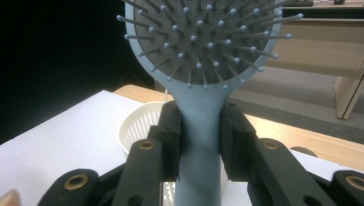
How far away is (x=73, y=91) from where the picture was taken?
1.12m

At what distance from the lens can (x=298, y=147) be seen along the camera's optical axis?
370 millimetres

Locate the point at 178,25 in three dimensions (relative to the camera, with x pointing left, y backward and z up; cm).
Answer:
(0.1, -7.8, 3.3)

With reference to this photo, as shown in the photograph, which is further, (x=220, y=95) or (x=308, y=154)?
(x=308, y=154)

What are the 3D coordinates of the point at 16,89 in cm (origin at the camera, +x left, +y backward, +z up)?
(76.3, -85.3, 6.1)

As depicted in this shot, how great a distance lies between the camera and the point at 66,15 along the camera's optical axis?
102.2 cm

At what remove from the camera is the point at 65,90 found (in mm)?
1072

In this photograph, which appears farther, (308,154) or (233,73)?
(308,154)

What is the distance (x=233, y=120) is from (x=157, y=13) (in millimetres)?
56

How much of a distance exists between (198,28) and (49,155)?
1.382 feet

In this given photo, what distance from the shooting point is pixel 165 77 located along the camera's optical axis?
0.09 m

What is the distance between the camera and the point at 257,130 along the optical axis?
1.377 feet

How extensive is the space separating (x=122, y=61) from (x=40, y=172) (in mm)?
1229

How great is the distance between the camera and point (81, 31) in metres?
1.12

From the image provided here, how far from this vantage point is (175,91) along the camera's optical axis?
8.7 cm

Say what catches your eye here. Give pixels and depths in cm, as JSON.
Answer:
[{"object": "hairbrush handle", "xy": [200, 142], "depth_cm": 8.9}, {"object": "basket", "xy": [142, 129], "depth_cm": 31.1}]

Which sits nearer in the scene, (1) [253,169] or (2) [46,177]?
(1) [253,169]

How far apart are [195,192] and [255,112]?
1611 millimetres
